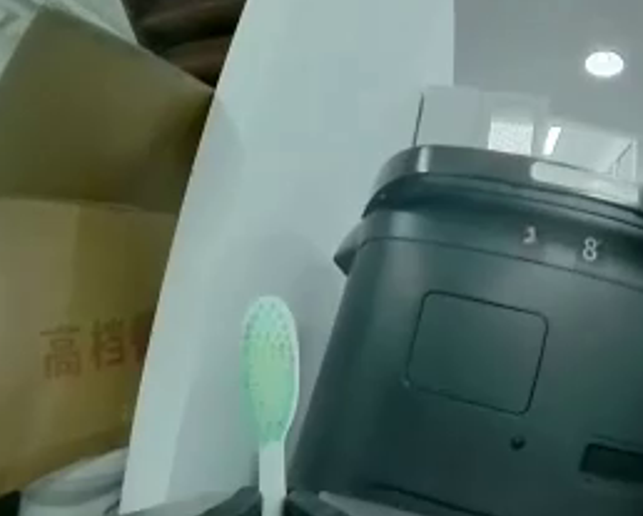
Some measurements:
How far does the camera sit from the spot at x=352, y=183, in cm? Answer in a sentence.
The spot at x=352, y=183 is at a depth of 100.4 centimeters.

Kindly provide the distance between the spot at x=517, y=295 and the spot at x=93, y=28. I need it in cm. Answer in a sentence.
Going straight from the spot at x=517, y=295 to the spot at x=93, y=28 covers 58.8 centimeters.

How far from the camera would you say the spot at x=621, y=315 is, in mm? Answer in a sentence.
From where the picture was taken, the spot at x=621, y=315 is about 410 millimeters away.

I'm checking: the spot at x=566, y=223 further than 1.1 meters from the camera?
No

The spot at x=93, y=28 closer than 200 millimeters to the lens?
No

